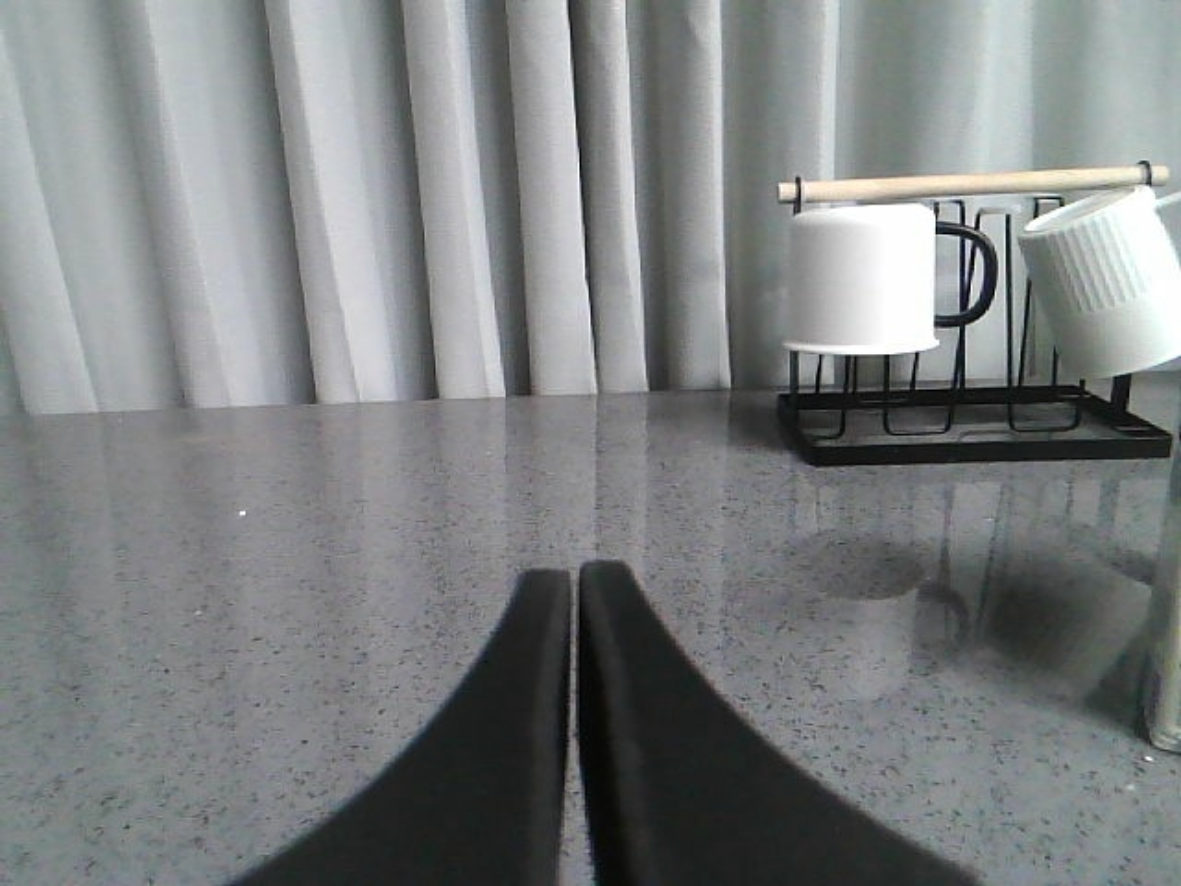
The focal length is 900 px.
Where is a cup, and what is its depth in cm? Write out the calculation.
Location: (858, 259)
Edges: (890, 205), (890, 353)
Size in pixels = 353 - 205 = 148 px
True size ~ 8.8 cm
Depth = focal length * true size / size in pixels = 900 * 8.8 / 148 = 53.5 cm
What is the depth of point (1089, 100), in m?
0.73
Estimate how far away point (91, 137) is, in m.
0.75
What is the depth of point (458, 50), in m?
0.73
